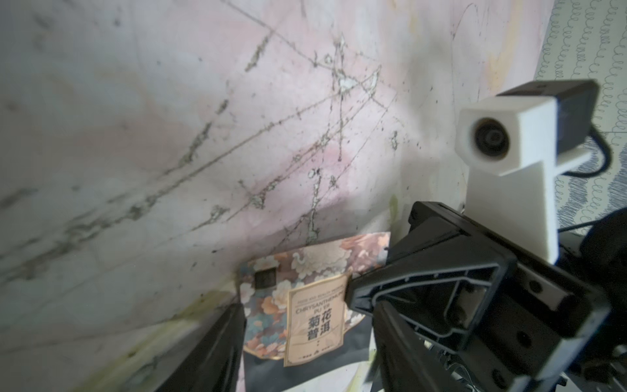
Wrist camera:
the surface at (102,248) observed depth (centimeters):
6.3
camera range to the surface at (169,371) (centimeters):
8.3
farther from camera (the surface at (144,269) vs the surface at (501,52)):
surface at (501,52)
